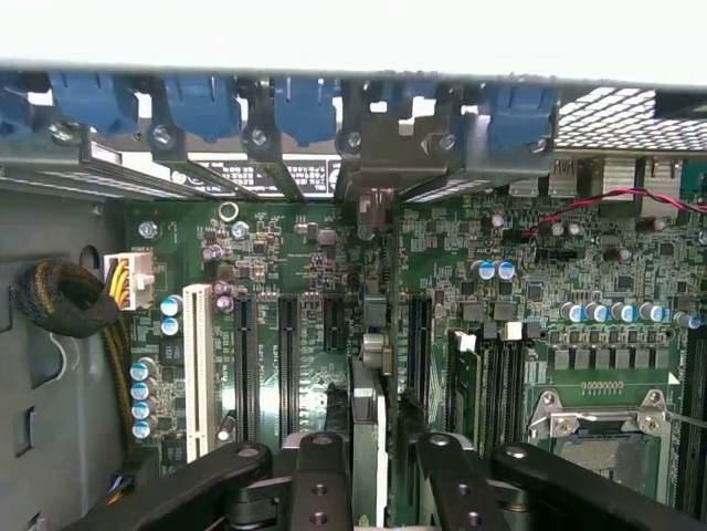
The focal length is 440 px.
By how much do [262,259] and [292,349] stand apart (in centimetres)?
4.5

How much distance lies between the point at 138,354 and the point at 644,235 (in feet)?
0.825

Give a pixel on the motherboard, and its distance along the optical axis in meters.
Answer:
(309, 266), 0.205 meters

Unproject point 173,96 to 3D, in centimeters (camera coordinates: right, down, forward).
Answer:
(-3.2, -3.1, 7.8)

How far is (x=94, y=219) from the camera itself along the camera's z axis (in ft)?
0.603

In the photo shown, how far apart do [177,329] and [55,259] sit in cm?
5.9

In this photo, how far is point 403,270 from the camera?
20.7cm

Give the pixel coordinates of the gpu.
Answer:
[369,431]

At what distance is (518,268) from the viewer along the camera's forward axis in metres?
0.211

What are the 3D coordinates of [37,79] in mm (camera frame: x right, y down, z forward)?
(-62, -38, 85)

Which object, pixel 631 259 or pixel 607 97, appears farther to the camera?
pixel 631 259

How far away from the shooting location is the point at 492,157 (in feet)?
0.315

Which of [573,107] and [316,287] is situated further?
[316,287]

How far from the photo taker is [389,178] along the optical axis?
0.376 feet

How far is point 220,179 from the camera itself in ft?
0.440

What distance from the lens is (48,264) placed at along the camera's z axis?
146 mm

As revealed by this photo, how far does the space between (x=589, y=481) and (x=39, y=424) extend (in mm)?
171

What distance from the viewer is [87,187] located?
0.138m

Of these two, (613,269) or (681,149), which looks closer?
(681,149)
